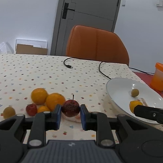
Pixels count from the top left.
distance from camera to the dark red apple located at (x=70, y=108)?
Approximately 14.7 centimetres

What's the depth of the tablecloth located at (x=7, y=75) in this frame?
Approximately 32.5 centimetres

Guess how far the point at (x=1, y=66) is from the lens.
Approximately 36.1 centimetres

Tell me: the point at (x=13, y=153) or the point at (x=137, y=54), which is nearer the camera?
The point at (x=13, y=153)

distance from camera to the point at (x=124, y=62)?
Approximately 81.4 centimetres

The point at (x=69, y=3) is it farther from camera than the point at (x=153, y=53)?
Yep

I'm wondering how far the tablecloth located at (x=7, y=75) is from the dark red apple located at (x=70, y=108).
Approximately 28.3 centimetres

